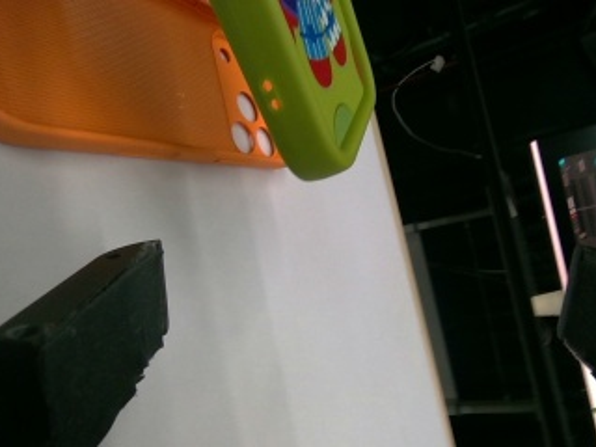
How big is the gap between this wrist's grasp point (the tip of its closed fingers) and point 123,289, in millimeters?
62

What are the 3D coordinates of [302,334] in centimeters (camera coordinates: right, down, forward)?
(0.3, 6.4, 23.5)

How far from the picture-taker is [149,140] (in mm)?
153

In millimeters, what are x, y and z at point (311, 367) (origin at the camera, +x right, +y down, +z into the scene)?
(8, 84, 237)

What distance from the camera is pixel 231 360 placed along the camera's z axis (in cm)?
17.9

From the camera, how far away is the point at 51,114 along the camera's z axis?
12.9cm

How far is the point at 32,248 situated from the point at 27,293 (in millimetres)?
13

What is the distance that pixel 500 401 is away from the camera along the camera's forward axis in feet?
6.409

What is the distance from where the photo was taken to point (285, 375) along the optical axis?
21.2 centimetres

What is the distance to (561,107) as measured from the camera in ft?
4.335

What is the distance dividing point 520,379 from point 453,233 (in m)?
0.790

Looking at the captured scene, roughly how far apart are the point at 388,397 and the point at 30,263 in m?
0.290

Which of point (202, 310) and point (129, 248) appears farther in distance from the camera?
point (202, 310)

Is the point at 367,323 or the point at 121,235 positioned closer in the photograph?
the point at 121,235

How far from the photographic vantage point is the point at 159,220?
161 mm

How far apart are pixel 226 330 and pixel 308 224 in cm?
10.9

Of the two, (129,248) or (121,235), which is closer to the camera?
(129,248)

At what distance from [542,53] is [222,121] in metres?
1.541

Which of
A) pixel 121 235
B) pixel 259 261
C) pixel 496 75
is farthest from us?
pixel 496 75

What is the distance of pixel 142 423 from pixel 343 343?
0.166 m

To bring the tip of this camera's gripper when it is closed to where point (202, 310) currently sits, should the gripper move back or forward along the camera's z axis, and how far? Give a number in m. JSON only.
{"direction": "forward", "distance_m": 0.059}

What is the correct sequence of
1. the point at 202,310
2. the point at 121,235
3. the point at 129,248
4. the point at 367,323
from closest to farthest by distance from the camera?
the point at 129,248, the point at 121,235, the point at 202,310, the point at 367,323

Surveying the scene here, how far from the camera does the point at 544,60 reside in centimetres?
134.8

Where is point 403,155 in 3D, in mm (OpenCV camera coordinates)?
(459, -296, 1741)

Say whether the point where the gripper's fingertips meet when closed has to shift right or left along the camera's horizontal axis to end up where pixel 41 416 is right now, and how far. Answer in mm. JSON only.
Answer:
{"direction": "left", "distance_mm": 49}

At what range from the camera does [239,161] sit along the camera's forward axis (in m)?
0.202

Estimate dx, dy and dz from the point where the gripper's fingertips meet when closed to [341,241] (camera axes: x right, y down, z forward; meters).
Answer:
(0.019, 0.007, 0.203)
